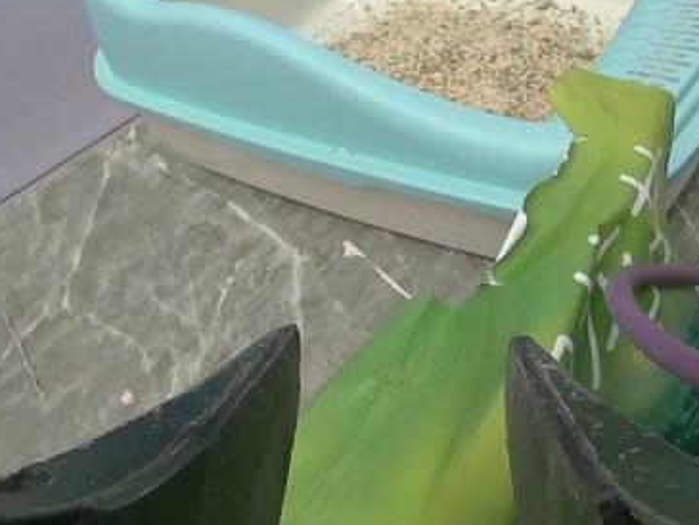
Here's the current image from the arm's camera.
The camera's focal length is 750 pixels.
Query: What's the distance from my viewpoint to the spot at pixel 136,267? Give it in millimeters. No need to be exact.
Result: About 586 millimetres
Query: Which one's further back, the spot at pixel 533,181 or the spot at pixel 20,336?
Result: The spot at pixel 20,336
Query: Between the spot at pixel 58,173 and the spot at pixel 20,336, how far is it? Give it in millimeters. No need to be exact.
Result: About 181 millimetres
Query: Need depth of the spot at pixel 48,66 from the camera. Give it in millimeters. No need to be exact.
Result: About 670 millimetres
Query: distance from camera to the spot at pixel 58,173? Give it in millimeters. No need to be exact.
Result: About 698 millimetres
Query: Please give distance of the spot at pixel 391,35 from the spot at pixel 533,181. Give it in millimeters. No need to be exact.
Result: About 321 millimetres
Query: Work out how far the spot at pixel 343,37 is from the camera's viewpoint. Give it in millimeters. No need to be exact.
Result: About 693 millimetres
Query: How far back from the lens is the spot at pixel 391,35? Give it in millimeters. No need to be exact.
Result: About 659 millimetres
